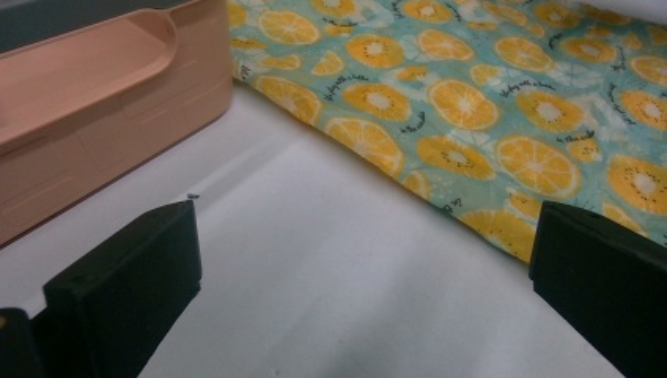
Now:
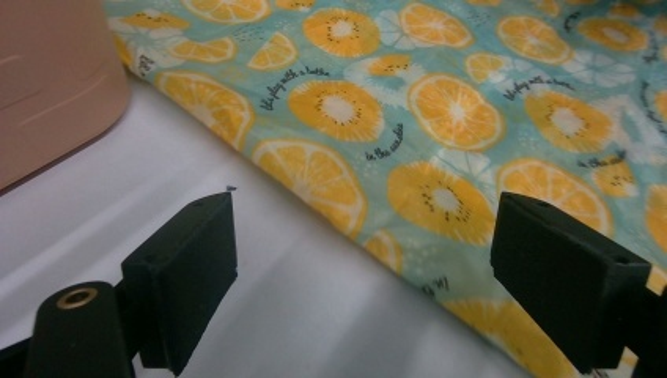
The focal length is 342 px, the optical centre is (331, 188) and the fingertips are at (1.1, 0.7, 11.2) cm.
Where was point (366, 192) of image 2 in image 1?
[403, 149]
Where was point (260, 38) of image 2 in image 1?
[317, 55]
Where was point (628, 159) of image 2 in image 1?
[595, 137]
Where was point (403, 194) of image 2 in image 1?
[428, 152]
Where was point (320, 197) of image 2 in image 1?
[373, 151]
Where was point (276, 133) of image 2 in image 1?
[339, 113]
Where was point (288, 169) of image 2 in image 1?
[350, 134]
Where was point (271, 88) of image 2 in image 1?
[329, 88]
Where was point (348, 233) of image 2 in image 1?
[392, 175]
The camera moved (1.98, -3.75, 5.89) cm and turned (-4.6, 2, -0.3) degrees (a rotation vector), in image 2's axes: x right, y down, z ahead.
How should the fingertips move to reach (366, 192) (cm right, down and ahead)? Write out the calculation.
In image 1: (403, 149)
Lens distortion: small
Corrected for the turn = (403, 149) rotated by (4.6, -2, 0.3) degrees = (392, 122)
Disparity in y = 122 - 192 = -70 px
Pixels from centre = 122 - 188 = -66 px
Depth = (focal length * move down - pixels from centre * move ahead) / disparity = (342 * (-3.75) - (-66) * 5.89) / (-70) = (-1282.5 - (-388.74)) / (-70) = -893.76 / (-70) = 12.8 cm
Right of the camera = (x - centre x) * depth / focal length = (366 - 331) * 12.8 / 342 = 1.3 cm
Down from the camera = (y - centre y) * depth / focal length = (192 - 188) * 12.8 / 342 = 0.1 cm
Offset = (right, down, depth) - fingertips = (1.3, 0.1, 12.8) - (1.1, 0.7, 11.2) = (0.2, -0.6, 1.6) cm
Would closing now pinch that exact spot? no
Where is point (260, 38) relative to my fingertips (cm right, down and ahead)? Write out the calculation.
In image 1: (317, 55)
Lens distortion: small
Corrected for the turn = (317, 55) rotated by (4.6, -2, 0.3) degrees = (305, 22)
Disparity in x = 305 - 260 = 45 px
Pixels from centre = 305 - 331 = -26 px
Depth = (focal length * move right - pixels from centre * move ahead) / disparity = (342 * 1.98 - (-26) * 5.89) / 45 = (677.16 - (-153.14)) / 45 = 830.3 / 45 = 18.5 cm
Right of the camera = (x - centre x) * depth / focal length = (260 - 331) * 18.5 / 342 = -3.8 cm
Down from the camera = (y - centre y) * depth / focal length = (38 - 188) * 18.5 / 342 = -8.1 cm
Offset = (right, down, depth) - fingertips = (-3.8, -8.1, 18.5) - (1.1, 0.7, 11.2) = (-4.9, -8.8, 7.3) cm
Would closing now pinch that exact spot? no
